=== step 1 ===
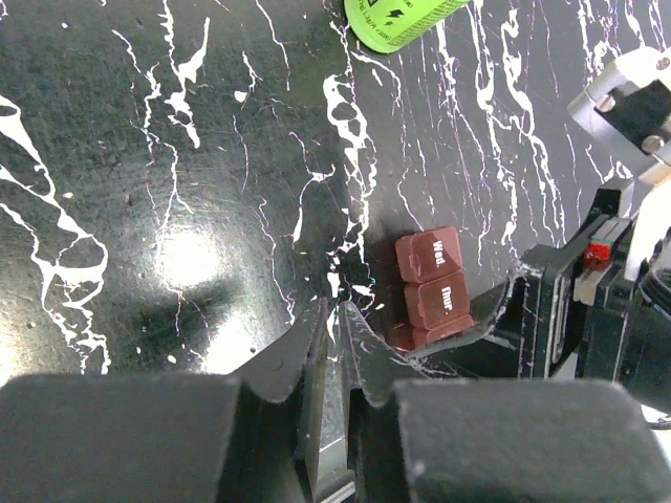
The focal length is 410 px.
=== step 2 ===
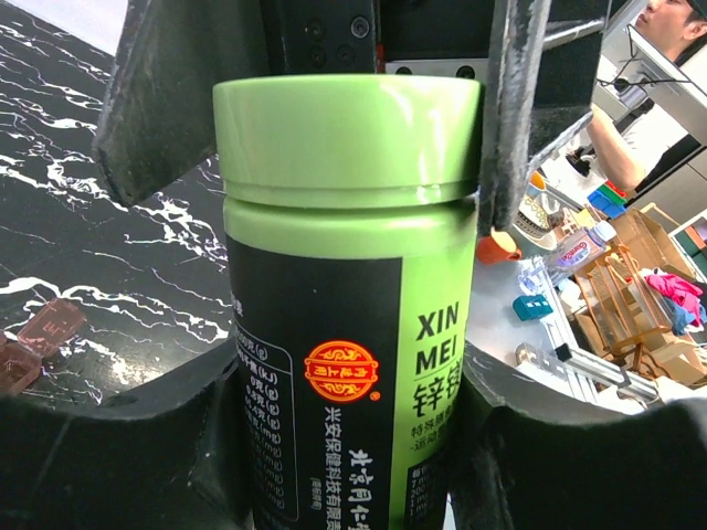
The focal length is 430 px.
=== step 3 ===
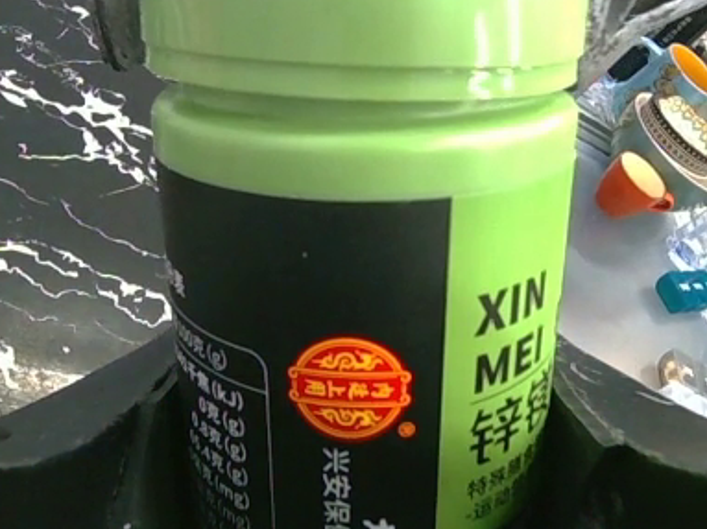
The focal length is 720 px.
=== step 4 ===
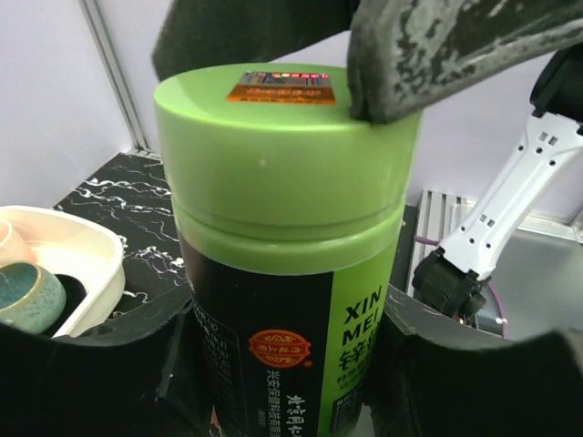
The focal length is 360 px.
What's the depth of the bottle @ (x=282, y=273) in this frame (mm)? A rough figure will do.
66 mm
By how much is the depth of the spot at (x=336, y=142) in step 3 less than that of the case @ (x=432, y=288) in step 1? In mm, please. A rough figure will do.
177 mm
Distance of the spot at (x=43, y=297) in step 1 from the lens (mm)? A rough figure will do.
163 mm
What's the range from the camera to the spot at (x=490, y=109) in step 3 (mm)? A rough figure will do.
70 mm
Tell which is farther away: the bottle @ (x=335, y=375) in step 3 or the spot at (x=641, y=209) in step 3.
the spot at (x=641, y=209) in step 3
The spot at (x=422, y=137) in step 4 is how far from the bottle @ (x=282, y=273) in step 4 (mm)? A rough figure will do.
693 mm
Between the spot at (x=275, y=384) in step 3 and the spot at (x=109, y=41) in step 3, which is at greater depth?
the spot at (x=109, y=41) in step 3
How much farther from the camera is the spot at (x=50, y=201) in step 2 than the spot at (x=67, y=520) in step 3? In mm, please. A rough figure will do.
338 mm
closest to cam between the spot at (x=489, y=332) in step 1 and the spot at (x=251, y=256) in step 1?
the spot at (x=489, y=332) in step 1
